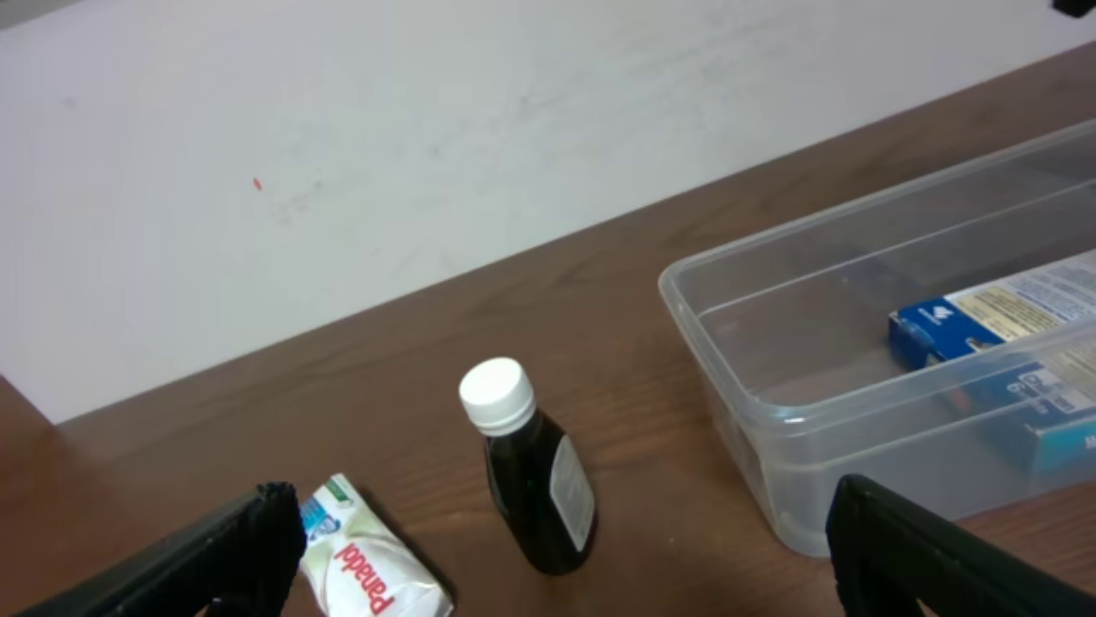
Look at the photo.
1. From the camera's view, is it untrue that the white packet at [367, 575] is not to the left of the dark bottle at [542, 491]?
Yes
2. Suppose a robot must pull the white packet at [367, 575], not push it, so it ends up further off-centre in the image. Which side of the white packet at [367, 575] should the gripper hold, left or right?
Left
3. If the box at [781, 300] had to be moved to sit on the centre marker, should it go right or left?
Left
